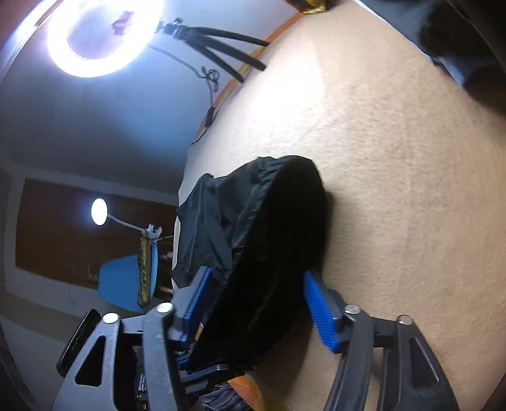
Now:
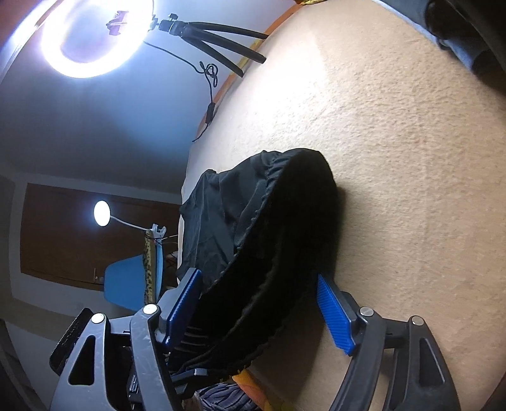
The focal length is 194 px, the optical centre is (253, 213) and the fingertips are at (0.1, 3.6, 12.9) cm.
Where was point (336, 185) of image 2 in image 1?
[325, 195]
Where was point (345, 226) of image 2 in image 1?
[333, 234]
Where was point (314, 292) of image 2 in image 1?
[301, 289]
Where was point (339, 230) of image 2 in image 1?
[327, 237]
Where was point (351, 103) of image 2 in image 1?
[344, 117]
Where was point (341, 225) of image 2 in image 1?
[328, 233]
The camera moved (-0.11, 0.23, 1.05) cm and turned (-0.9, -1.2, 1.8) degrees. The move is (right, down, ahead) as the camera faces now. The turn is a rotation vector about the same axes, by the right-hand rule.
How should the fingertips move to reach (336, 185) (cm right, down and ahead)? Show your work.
In image 1: (325, 195)
Lens distortion: small
With the camera's turn undone = (325, 195) rotated by (0.9, 1.2, -1.8) degrees = (329, 189)
Shift in x = 329 - 336 = -7 px, too small to triangulate
Depth: about 12.1 cm
Right of the camera: about 5.5 cm
Down from the camera: about -1.9 cm
Offset = (right, down, depth) - fingertips = (5.5, -1.9, 12.1) - (0.1, 3.6, 12.9) = (5.4, -5.5, -0.8) cm
Would closing now pinch that exact spot? no
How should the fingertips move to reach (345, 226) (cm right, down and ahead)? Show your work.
In image 1: (333, 234)
Lens distortion: small
With the camera's turn undone = (333, 234) rotated by (0.9, 1.2, -1.8) degrees = (338, 228)
Shift in x = 338 - 345 = -7 px, too small to triangulate
Depth: about 11.8 cm
Right of the camera: about 6.1 cm
Down from the camera: about 0.8 cm
Offset = (right, down, depth) - fingertips = (6.1, 0.8, 11.8) - (0.1, 3.6, 12.9) = (6.0, -2.8, -1.1) cm
Would closing now pinch that exact spot? no
